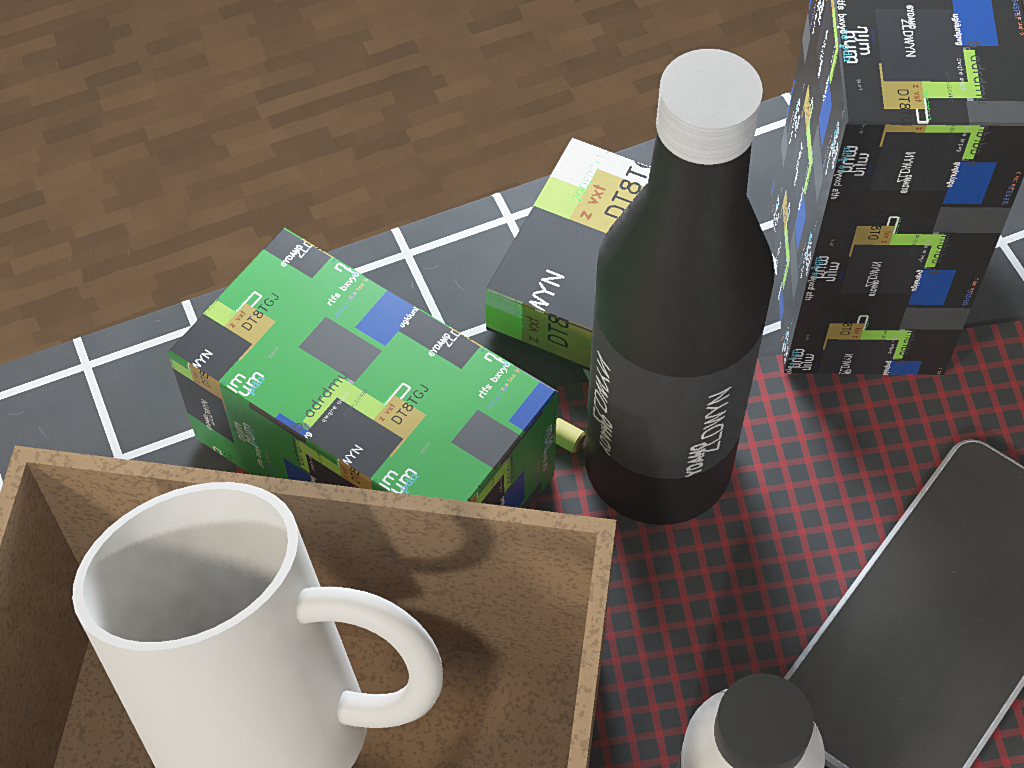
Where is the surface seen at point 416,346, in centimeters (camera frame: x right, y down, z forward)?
(-3.6, -1.4, 66.8)

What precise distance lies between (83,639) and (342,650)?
0.170 metres

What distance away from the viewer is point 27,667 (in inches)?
24.07

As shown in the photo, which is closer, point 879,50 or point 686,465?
point 879,50

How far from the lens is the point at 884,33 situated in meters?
0.618

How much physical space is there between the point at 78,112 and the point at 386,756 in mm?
1473

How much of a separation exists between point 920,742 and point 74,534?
31.5 centimetres

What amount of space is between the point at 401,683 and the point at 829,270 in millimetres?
225

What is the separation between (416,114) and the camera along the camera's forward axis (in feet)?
6.521

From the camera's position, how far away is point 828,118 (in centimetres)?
63.5

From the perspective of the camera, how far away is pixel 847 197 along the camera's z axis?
0.634m

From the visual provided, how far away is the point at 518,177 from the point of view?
194.3 cm

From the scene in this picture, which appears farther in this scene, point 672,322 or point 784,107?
point 784,107

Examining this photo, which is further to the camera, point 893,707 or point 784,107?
point 784,107

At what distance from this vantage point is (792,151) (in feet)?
2.371

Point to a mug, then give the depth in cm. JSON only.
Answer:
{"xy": [251, 662], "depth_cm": 50.0}

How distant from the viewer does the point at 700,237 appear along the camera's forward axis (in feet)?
1.837

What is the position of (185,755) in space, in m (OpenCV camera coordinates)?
(-0.095, 0.108, 0.519)
